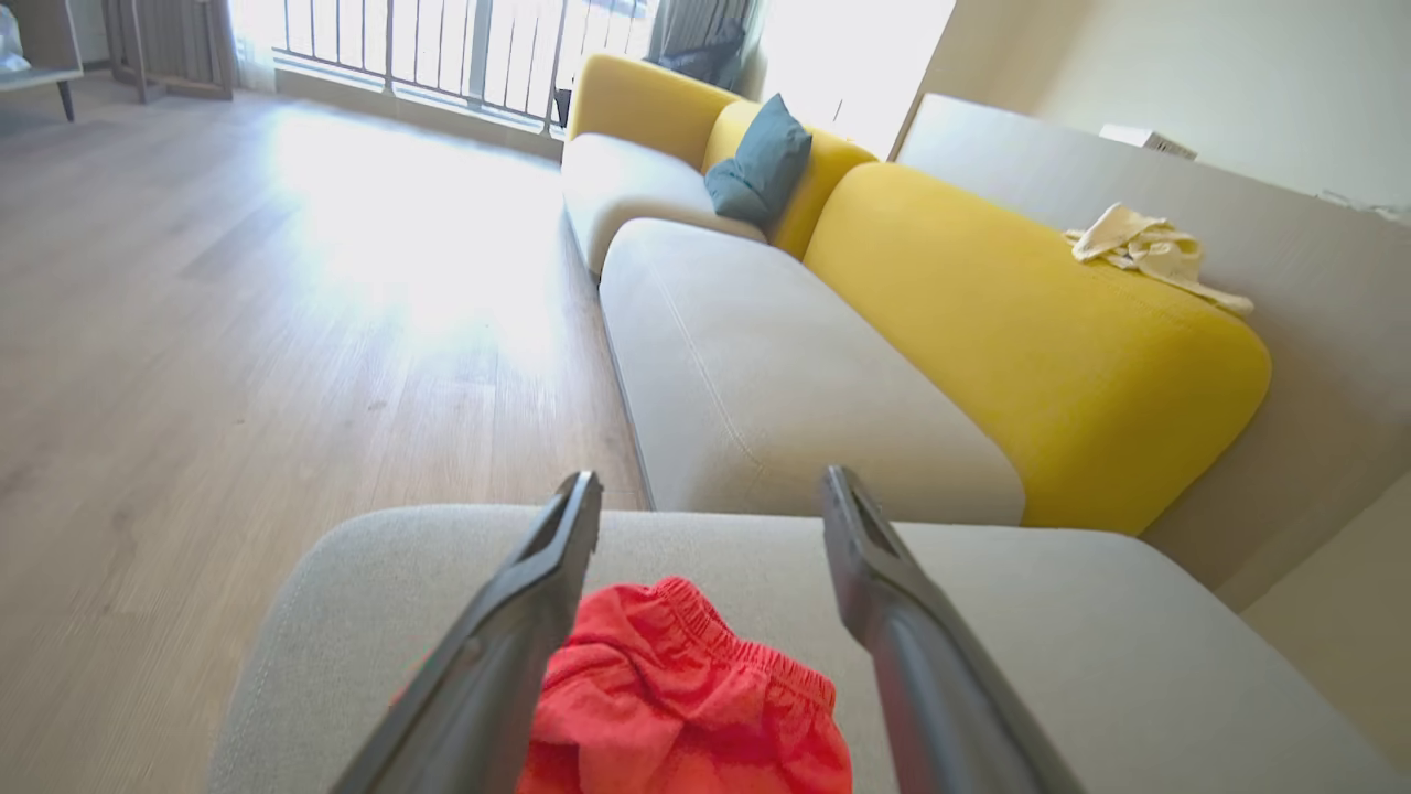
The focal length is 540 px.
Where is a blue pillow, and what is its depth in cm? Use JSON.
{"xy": [762, 165], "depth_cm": 165.5}
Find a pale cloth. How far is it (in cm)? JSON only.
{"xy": [1146, 248], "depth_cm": 84.1}
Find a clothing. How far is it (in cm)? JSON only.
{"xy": [684, 705], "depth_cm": 25.7}
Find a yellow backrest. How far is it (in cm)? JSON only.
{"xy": [1025, 320], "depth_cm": 90.3}
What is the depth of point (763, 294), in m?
1.130
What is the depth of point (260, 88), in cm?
257.9
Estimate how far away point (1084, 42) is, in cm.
143.5
